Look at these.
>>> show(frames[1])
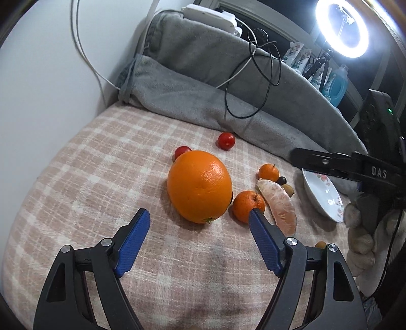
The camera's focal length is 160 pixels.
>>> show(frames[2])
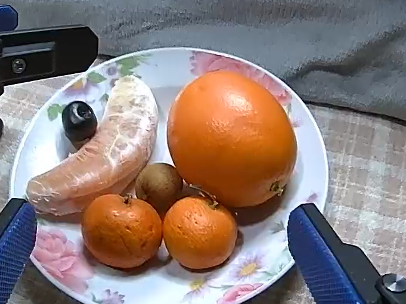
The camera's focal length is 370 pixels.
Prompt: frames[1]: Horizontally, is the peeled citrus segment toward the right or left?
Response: right

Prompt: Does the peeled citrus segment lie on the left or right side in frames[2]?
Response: left

